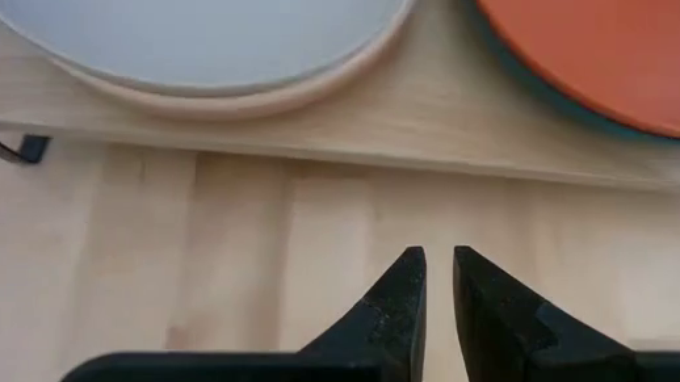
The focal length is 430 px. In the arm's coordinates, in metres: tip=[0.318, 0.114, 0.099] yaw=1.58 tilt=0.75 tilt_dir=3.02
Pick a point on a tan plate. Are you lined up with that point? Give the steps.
Tan plate: at (248, 105)
Going straight down, the gripper lands at: (398, 310)
Offset right in the picture ≈ -0.066 m
Offset up in the picture ≈ 0.069 m
Picture right, in the arm's axes = (cos(yaw), sin(yaw)) = (cos(1.58), sin(1.58)) = (-0.009, 1.000)
Picture up, in the arm's axes = (-sin(yaw), cos(yaw)) = (-1.000, -0.009)
Move = offset right * picture right + offset up * picture up = -0.066 * (-0.009, 1.000) + 0.069 * (-1.000, -0.009) = (-0.068, -0.067) m
Target = tip + move = (0.318, 0.114) + (-0.068, -0.067) = (0.250, 0.047) m
Distance to move = sqrt((-0.068)^2 + (-0.067)^2) = 0.095 m
Lined up (within 0.02 m)? 0.095 >= 0.02, so no
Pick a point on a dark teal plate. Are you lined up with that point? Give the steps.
Dark teal plate: at (537, 75)
Going straight down, the gripper lands at: (398, 310)
Offset right in the picture ≈ 0.051 m
Offset up in the picture ≈ 0.090 m
Picture right, in the arm's axes = (cos(yaw), sin(yaw)) = (cos(1.58), sin(1.58)) = (-0.009, 1.000)
Picture up, in the arm's axes = (-sin(yaw), cos(yaw)) = (-1.000, -0.009)
Move = offset right * picture right + offset up * picture up = 0.051 * (-0.009, 1.000) + 0.090 * (-1.000, -0.009) = (-0.090, 0.050) m
Target = tip + move = (0.318, 0.114) + (-0.090, 0.050) = (0.228, 0.164) m
Distance to move = sqrt((-0.090)^2 + 0.050^2) = 0.103 m
Lined up (within 0.02 m)? 0.103 >= 0.02, so no
